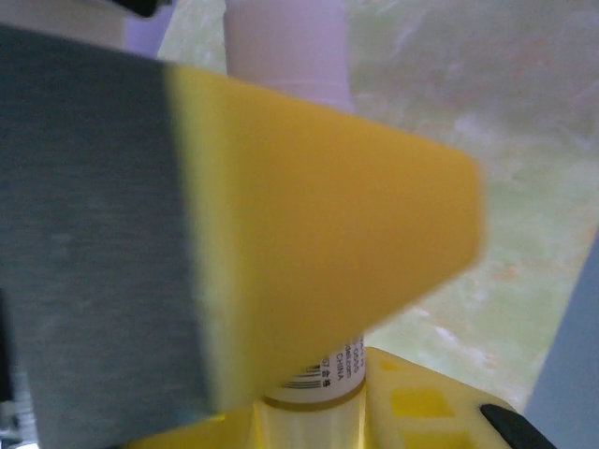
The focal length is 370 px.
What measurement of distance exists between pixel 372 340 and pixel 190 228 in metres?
0.269

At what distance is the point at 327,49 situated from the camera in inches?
2.52

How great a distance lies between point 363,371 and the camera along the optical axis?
0.247ft

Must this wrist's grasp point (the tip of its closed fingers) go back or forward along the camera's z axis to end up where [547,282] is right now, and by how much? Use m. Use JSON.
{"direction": "forward", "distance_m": 0.126}

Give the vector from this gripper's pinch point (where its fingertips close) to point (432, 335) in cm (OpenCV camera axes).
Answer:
(9.0, 4.1, 16.2)

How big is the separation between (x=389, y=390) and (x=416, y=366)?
0.041 feet

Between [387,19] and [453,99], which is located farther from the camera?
[387,19]

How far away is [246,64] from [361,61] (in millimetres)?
291

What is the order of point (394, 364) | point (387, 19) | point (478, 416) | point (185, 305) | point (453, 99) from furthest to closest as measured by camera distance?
point (387, 19)
point (453, 99)
point (394, 364)
point (478, 416)
point (185, 305)

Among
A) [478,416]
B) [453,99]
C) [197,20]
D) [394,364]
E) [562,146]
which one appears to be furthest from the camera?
[197,20]

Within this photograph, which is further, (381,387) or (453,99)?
(453,99)

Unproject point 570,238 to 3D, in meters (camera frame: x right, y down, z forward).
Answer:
(0.161, 0.008, 0.216)

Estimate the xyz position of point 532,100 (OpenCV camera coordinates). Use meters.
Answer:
(0.152, -0.082, 0.238)

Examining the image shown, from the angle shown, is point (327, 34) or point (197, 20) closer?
point (327, 34)

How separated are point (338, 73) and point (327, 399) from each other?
63 millimetres

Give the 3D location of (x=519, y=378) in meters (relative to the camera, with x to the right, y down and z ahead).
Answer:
(0.133, 0.094, 0.221)

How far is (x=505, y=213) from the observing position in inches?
9.37

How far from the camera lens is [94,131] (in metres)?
0.034

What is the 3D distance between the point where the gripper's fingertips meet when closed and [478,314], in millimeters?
187

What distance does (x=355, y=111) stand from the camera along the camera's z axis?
319 mm

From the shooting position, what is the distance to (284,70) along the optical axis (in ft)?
0.205

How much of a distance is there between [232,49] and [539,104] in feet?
0.796

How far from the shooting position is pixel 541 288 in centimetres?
22.1

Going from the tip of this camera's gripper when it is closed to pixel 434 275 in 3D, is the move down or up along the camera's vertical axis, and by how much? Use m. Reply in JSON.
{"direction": "up", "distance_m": 0.030}

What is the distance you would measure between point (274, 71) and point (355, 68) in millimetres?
293

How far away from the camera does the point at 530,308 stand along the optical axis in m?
0.223

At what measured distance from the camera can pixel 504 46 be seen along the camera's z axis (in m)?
0.253
